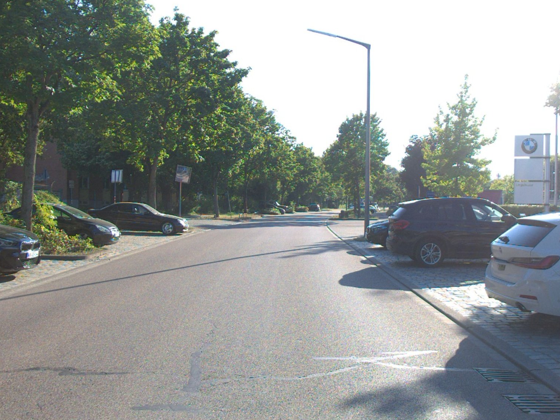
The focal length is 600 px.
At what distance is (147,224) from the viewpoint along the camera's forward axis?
98.1ft

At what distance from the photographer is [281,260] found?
1628 cm

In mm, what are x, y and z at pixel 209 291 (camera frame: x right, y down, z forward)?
(-1218, 1354, 10499)

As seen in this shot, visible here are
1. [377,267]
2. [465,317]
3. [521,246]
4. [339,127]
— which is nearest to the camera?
[521,246]

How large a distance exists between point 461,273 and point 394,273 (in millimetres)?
1479

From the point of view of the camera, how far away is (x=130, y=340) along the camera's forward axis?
700 cm

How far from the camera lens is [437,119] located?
39085 mm

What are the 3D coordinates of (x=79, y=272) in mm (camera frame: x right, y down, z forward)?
(-4762, 1421, 14418)

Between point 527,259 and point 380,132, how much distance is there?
5635 centimetres

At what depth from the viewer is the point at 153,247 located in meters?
21.9

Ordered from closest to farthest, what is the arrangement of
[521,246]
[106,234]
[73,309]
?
[521,246] < [73,309] < [106,234]

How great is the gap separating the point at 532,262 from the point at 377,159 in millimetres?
69281

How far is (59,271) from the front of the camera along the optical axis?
1447 centimetres

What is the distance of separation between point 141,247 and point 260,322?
46.5 ft

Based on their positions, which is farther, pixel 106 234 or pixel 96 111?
pixel 96 111

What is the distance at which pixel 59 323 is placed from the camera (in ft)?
27.0

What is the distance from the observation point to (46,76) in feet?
58.1

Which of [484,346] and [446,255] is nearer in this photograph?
[484,346]

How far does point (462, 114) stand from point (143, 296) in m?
32.7

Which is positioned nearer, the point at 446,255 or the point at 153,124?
the point at 446,255

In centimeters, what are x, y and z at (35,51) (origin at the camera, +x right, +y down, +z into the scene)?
(-604, -374, 1502)

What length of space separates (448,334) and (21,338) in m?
5.12

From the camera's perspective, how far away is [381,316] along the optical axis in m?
8.34
